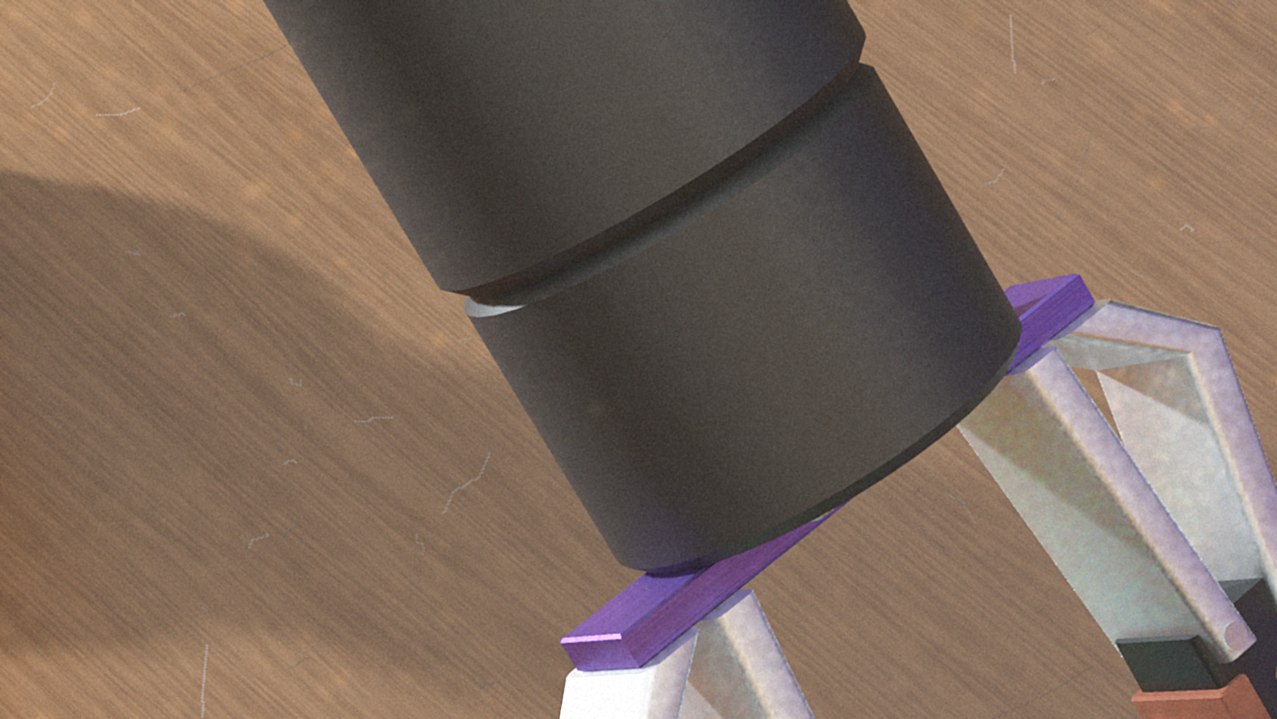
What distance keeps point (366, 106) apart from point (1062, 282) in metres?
0.118

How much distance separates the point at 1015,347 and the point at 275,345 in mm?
474

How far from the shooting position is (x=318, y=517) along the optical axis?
3.389 ft

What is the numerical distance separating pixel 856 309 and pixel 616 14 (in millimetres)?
55

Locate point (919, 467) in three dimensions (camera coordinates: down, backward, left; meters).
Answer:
(0.027, -1.038, -0.070)

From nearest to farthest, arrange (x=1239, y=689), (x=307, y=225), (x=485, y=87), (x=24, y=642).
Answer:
(x=485, y=87) < (x=1239, y=689) < (x=24, y=642) < (x=307, y=225)

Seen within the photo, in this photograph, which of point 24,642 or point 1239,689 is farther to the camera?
point 24,642

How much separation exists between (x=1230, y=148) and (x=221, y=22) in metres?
0.274

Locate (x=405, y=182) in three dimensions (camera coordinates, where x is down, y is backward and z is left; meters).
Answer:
(-0.026, -0.600, 0.034)

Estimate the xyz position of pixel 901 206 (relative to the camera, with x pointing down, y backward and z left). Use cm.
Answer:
(-2.2, -60.3, -3.8)

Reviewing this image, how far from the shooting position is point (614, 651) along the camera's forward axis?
0.605 meters

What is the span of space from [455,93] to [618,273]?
34mm

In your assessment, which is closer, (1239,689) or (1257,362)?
(1239,689)

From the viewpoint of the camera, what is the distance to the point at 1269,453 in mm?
1038

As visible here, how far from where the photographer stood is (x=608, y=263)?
0.591 meters

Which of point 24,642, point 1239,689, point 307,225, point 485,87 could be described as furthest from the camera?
point 307,225

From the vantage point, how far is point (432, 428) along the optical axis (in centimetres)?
104.9

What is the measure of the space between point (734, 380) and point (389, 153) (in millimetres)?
59

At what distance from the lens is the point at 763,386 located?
1.945ft

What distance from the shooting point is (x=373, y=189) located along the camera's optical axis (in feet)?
3.596

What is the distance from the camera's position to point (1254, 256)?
1.076 m

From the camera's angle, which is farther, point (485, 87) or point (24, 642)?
point (24, 642)

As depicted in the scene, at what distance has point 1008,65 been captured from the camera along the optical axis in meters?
1.117
